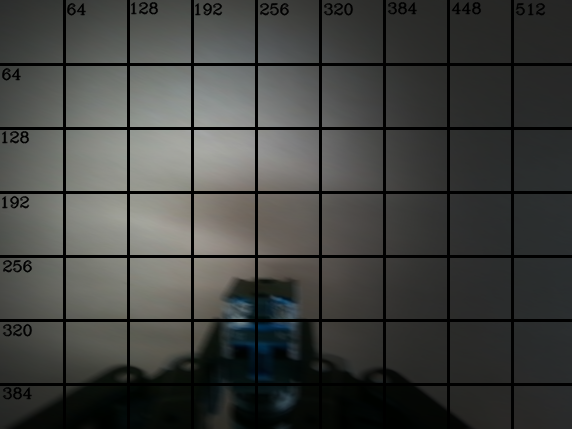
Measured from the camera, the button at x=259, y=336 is 13.1 centimeters away.
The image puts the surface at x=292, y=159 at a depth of 22.0 centimeters.
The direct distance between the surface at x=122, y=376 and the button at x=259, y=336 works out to 4.7 centimeters.
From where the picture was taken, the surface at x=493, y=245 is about 24.0 centimeters away.
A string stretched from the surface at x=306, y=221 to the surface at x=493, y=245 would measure 13.3 centimeters.
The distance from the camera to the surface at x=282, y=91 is 21.1 centimeters.
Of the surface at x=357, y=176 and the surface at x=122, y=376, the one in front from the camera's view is the surface at x=122, y=376.
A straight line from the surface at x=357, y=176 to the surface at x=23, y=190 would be 21.0 centimeters long.
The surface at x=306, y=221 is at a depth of 22.8 centimeters.
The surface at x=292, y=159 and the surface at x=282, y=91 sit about 4.2 centimeters from each other.
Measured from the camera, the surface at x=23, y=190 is 21.3 centimeters away.
